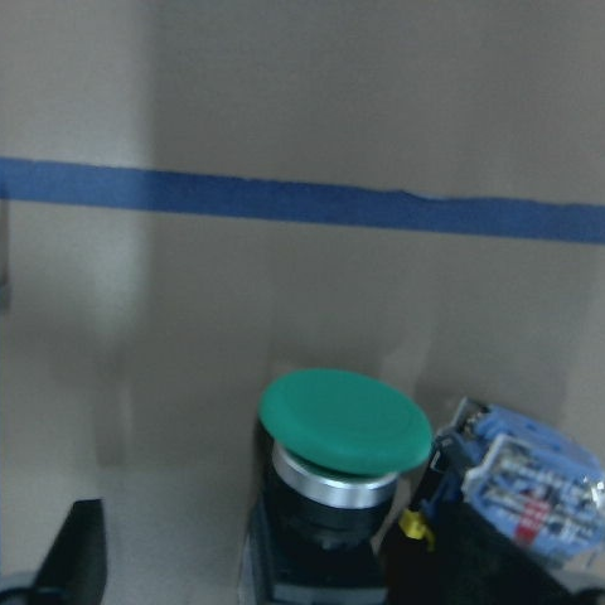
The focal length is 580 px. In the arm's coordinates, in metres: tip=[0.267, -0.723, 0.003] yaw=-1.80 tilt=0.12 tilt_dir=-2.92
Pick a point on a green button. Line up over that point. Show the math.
Green button: pixel (344, 421)
Spot straight below the gripper: (265, 514)
Error right in the picture ≈ 0.016 m
Error up in the picture ≈ 0.036 m
Picture right, in the arm's axes = (cos(yaw), sin(yaw)) = (cos(-1.80), sin(-1.80)) = (-0.227, -0.974)
Picture up, in the arm's axes = (-sin(yaw), cos(yaw)) = (0.974, -0.227)
Move = error right × picture right + error up × picture up = 0.016 × (-0.227, -0.974) + 0.036 × (0.974, -0.227) = (0.031, -0.024) m
Goal = tip + move = (0.267, -0.723) + (0.031, -0.024) = (0.298, -0.747) m
Length of the move = √(0.031² + (-0.024)²) = 0.039 m
Lined up before moving (within 0.02 m)? 0.039 ≥ 0.02, so no
